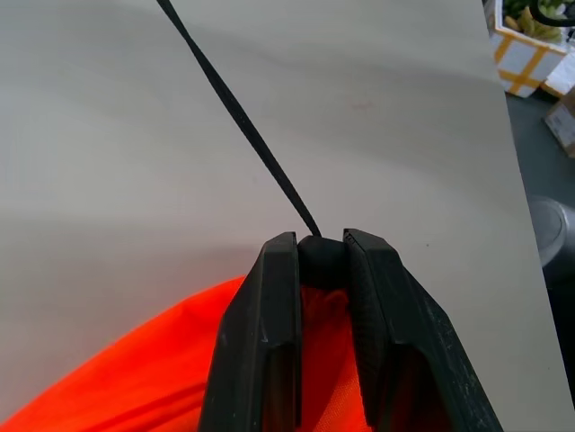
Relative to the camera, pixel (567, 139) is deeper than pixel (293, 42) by 819 mm.
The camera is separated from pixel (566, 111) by 1057 mm.
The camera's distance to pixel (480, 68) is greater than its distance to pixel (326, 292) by 167 mm.
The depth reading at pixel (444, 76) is 246 mm.
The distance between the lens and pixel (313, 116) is 199 mm.
